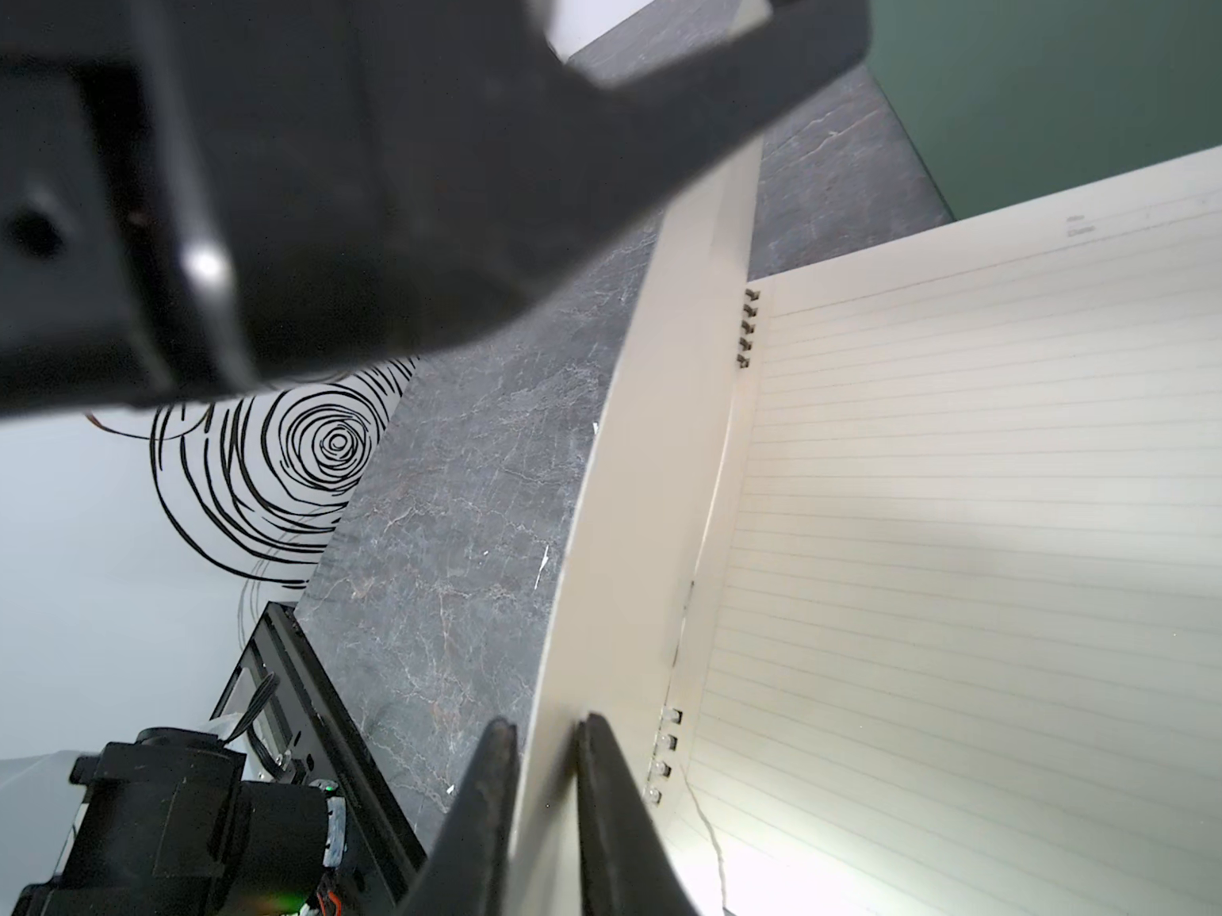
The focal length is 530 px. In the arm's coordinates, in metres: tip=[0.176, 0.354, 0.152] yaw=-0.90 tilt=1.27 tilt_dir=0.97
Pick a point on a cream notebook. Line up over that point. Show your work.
Cream notebook: pixel (992, 695)
Where the gripper would land: (840, 823)
Error right in the image ~ 0.055 m
Error up in the image ~ 0.027 m
Image right, in the arm's axes = (cos(yaw), sin(yaw)) = (cos(-0.90), sin(-0.90)) = (0.622, -0.783)
Image up, in the arm's axes = (-sin(yaw), cos(yaw)) = (0.783, 0.622)
Move = error right * image right + error up * image up = 0.055 * (0.622, -0.783) + 0.027 * (0.783, 0.622) = (0.055, -0.026) m
Target = tip + move = (0.176, 0.354) + (0.055, -0.026) = (0.231, 0.328) m
Distance to move = sqrt(0.055**2 + (-0.026)**2) = 0.061 m
Lined up already (within 0.02 m)? 0.061 >= 0.02, so no
